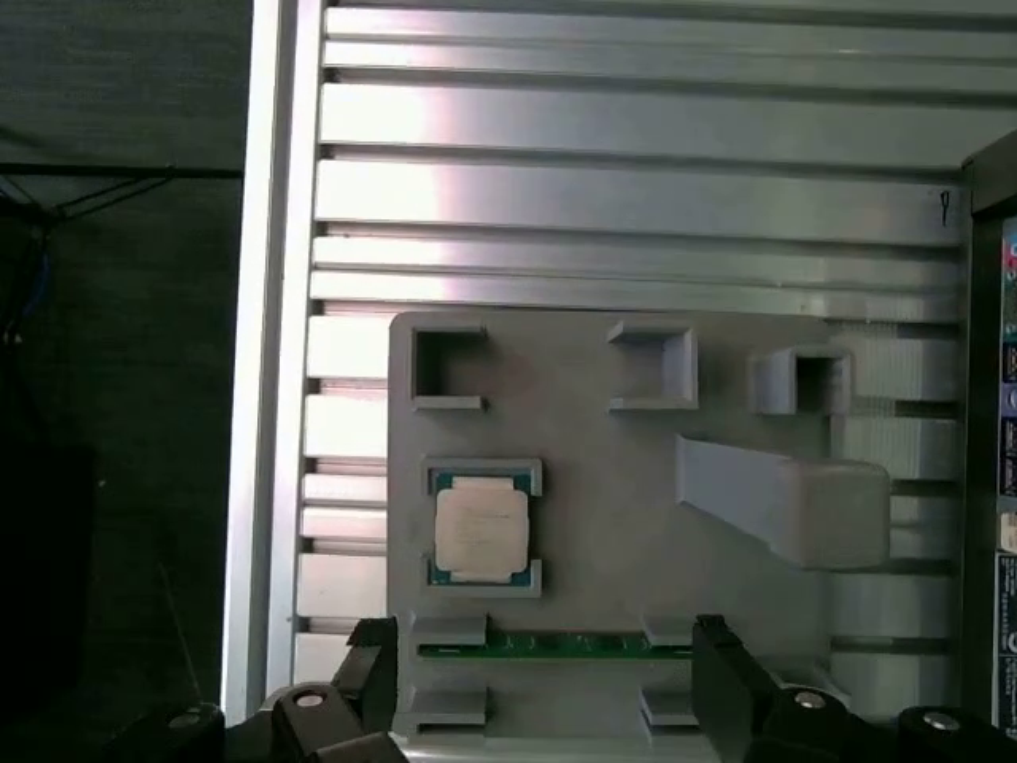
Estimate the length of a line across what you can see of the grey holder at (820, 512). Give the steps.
Real size ≈ 2.7 cm
Edge pixels: (774, 552), (788, 457)
Apparent size = √((788 − 774)² + (552 − 457)²) = 96 px
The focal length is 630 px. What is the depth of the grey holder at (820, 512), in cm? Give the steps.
Distance from the camera = focal length × real size / apparent size = 630 × 2.7 / 96 = 17.7 cm
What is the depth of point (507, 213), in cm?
31.9
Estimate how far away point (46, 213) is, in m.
1.060
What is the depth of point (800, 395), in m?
0.304
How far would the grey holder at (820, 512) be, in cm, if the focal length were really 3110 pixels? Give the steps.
Distance from the camera = focal length × real size / apparent size = 3110 × 2.7 / 96 = 87.5 cm
